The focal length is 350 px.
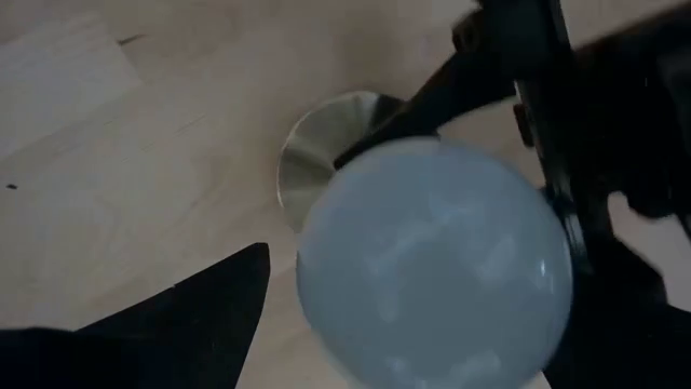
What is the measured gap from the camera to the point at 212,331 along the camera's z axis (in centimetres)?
7.2

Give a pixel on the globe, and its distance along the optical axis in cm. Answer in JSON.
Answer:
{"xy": [433, 269], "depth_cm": 7.0}

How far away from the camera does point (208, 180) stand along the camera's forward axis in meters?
0.196

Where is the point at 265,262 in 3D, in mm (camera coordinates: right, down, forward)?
(-25, 19, 103)

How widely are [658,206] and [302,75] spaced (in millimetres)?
167

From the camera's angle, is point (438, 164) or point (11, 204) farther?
point (11, 204)

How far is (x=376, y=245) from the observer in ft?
0.236

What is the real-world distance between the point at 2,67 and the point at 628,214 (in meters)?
0.397

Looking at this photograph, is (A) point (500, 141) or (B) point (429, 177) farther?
(A) point (500, 141)

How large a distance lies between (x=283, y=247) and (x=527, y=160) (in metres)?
0.171

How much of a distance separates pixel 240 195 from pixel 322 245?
0.137 m

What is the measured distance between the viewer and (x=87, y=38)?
0.563 feet

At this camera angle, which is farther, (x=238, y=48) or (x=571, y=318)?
(x=238, y=48)

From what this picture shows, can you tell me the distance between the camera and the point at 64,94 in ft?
0.570

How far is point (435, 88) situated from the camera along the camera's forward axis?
0.416 feet

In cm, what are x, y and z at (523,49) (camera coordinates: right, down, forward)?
(5.4, -4.6, 10.9)

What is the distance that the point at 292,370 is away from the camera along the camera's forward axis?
228mm

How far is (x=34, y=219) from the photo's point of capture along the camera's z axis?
0.181 metres
